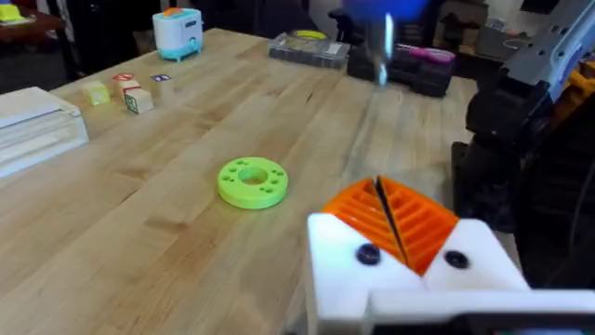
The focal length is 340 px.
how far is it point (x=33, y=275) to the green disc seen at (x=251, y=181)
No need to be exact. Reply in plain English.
The segment joining point (x=33, y=275) and the green disc seen at (x=251, y=181) has a length of 24 cm.
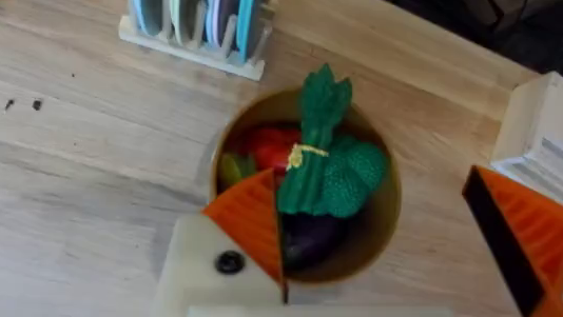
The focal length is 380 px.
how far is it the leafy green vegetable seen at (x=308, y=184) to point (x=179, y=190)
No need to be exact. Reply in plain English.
The segment joining the leafy green vegetable seen at (x=308, y=184) and point (x=179, y=190) has a length of 12 cm.
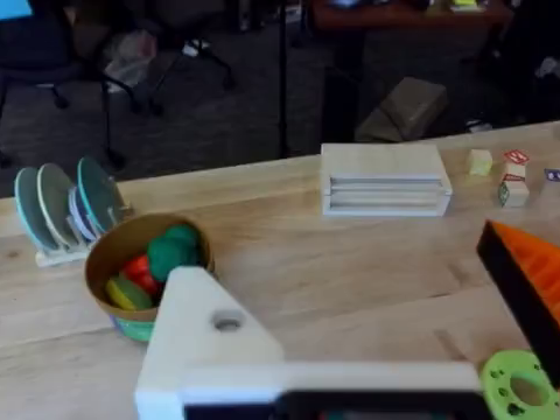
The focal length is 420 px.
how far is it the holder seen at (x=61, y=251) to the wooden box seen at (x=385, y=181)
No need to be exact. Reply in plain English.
The segment joining the holder seen at (x=61, y=251) and the wooden box seen at (x=385, y=181) has a length of 47 cm.
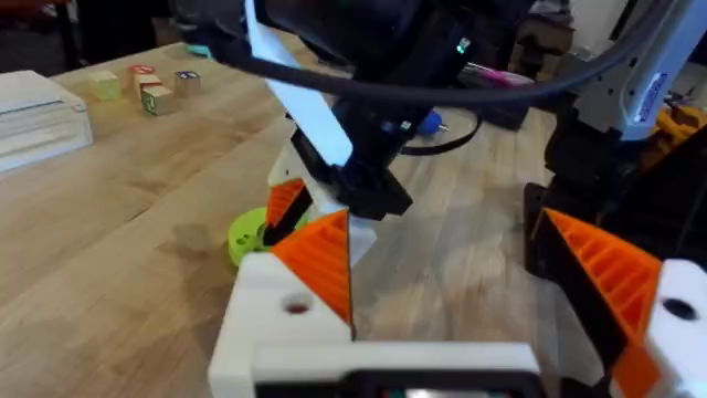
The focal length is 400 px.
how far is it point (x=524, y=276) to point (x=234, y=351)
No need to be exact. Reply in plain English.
The segment joining point (x=524, y=276) and point (x=234, y=351) has a length of 38 cm.
